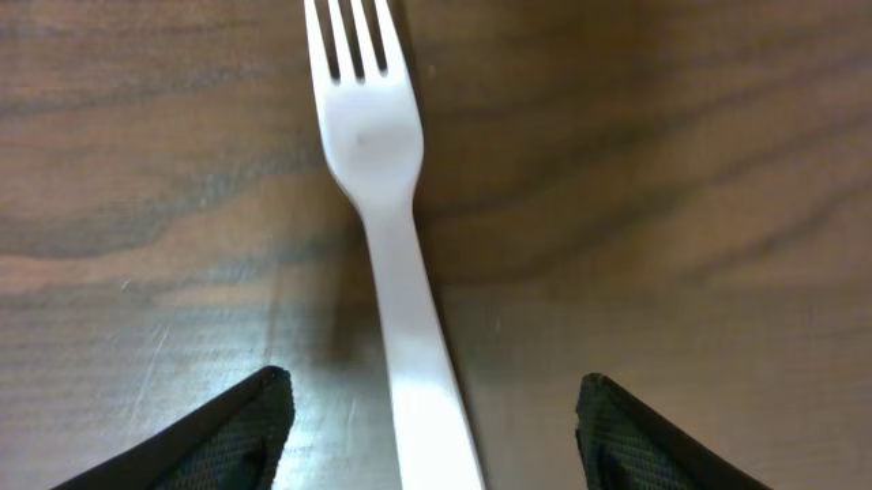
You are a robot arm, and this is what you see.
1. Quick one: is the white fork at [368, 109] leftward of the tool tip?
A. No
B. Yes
B
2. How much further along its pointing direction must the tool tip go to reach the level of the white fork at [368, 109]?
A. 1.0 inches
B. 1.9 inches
B
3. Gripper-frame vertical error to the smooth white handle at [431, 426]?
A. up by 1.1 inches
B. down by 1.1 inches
B
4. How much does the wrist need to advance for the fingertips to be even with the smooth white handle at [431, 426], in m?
0.019 meters.
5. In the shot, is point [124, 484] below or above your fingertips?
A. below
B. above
A
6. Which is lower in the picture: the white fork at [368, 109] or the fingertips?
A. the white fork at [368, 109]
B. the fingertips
B
